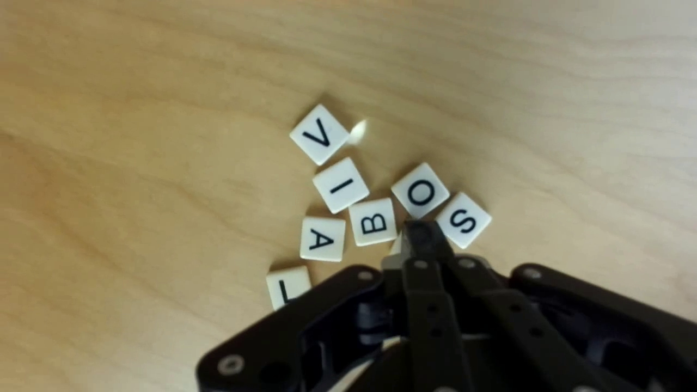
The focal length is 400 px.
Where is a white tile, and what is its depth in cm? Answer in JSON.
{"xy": [340, 184], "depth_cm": 16.9}
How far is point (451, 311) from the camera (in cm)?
9.7
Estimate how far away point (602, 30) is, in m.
0.162
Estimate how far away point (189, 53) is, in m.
0.162
